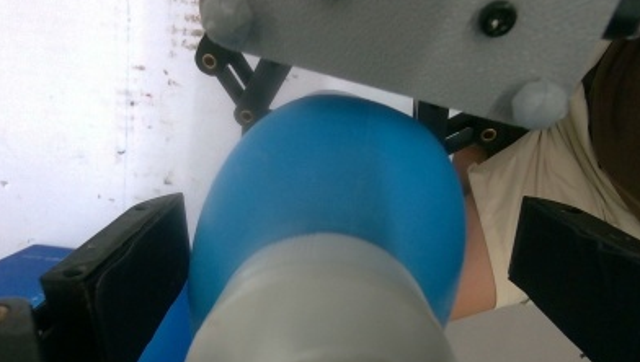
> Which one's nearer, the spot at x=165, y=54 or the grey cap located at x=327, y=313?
the grey cap located at x=327, y=313
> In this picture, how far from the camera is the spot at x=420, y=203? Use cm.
8.1cm
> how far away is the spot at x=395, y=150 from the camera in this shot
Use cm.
8.3cm
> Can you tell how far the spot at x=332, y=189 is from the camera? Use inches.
3.0in
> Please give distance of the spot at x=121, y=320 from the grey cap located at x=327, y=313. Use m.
0.046m
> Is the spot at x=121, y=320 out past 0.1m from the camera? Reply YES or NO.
NO
